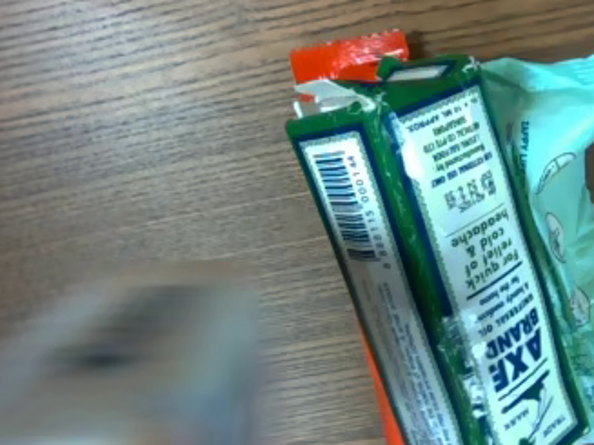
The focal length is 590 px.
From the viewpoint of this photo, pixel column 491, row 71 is 14 cm away.
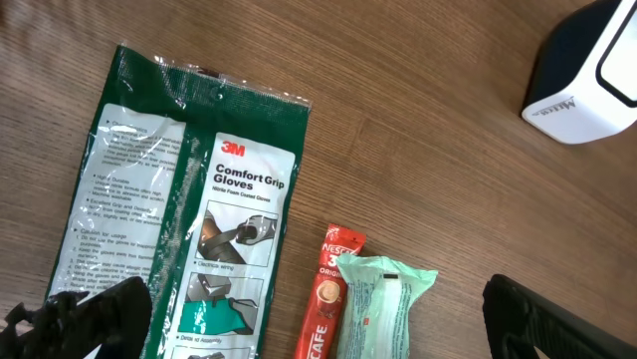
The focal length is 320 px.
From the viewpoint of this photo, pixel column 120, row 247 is 20 cm away.
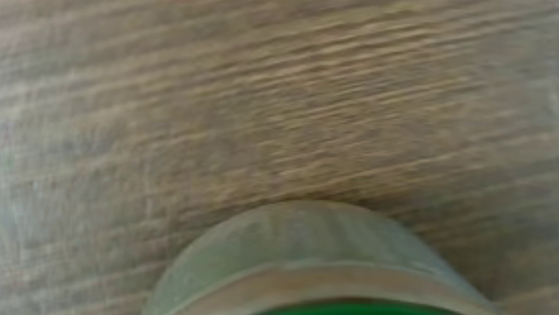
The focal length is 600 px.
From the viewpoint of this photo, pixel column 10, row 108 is 12 cm away.
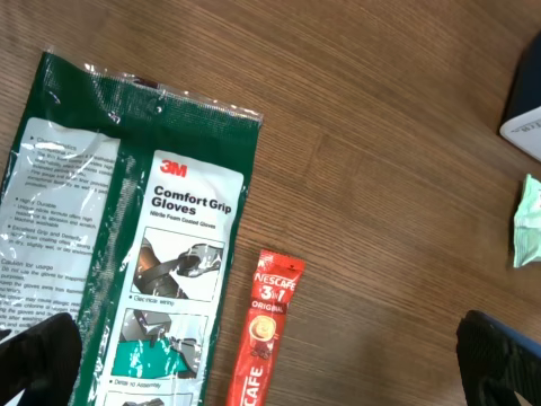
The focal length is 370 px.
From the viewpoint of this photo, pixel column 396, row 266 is 29 cm away.
